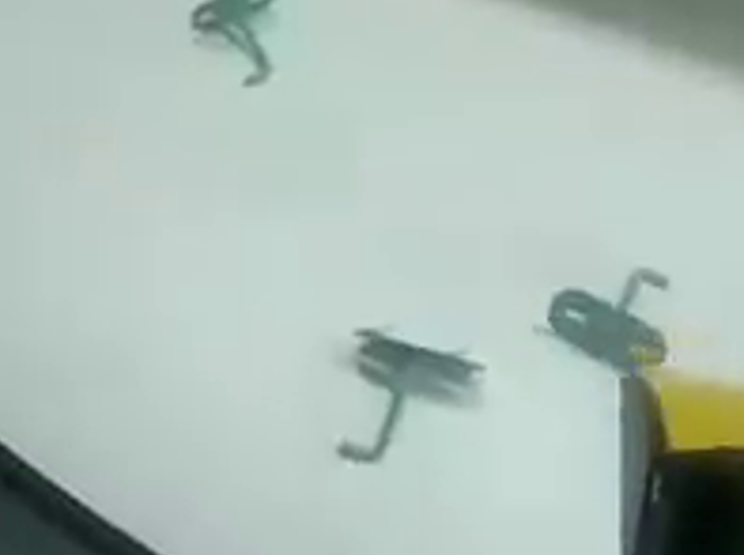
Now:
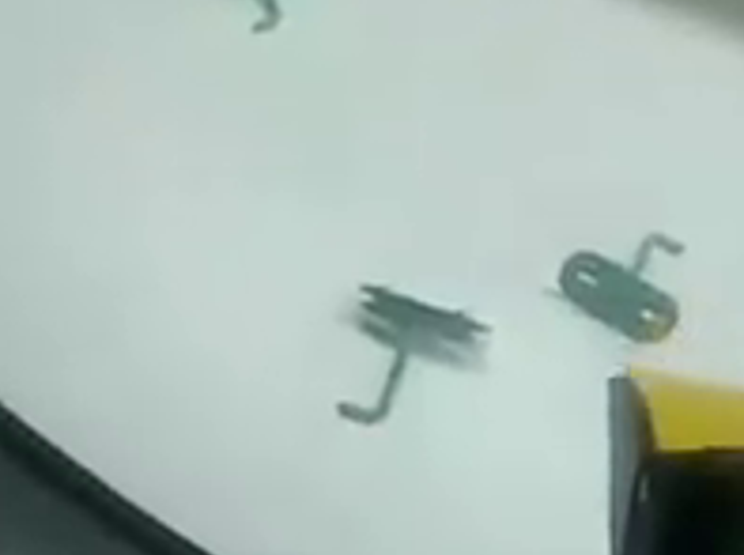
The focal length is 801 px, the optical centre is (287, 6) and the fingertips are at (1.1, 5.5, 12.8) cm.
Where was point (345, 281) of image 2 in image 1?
[341, 326]
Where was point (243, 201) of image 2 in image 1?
[238, 251]
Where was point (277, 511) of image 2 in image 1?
[277, 545]
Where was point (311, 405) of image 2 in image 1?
[309, 446]
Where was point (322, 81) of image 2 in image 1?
[311, 133]
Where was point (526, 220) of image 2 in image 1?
[514, 261]
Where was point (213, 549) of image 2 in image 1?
out of view
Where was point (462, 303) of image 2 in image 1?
[456, 345]
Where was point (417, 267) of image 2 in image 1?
[410, 310]
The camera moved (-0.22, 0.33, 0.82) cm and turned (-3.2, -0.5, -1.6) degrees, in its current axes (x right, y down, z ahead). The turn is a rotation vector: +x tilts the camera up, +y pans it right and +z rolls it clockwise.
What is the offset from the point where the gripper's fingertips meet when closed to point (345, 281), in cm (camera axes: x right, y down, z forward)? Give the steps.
In image 1: (341, 326)
Lens distortion: too large to triangulate
Depth ≈ 26.0 cm
Right of the camera ≈ 2.0 cm
Down from the camera ≈ 9.3 cm
From the fingertips = (right, down, depth) − fingertips = (2.0, 9.3, 26.0) − (1.1, 5.5, 12.8) = (0.9, 3.8, 13.2) cm
Would closing now pinch that exact spot? no
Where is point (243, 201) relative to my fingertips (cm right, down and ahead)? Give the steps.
In image 1: (238, 251)
Lens distortion: small
Corrected for the turn = (238, 251) rotated by (3.2, 0.5, 1.6) degrees = (240, 201)
Parallax in x = 240 − 243 = -3 px, too small to triangulate
Depth ≈ 28.4 cm
Right of the camera ≈ -1.6 cm
Down from the camera ≈ 7.1 cm
From the fingertips = (right, down, depth) − fingertips = (-1.6, 7.1, 28.4) − (1.1, 5.5, 12.8) = (-2.7, 1.6, 15.6) cm
Would closing now pinch that exact spot? no
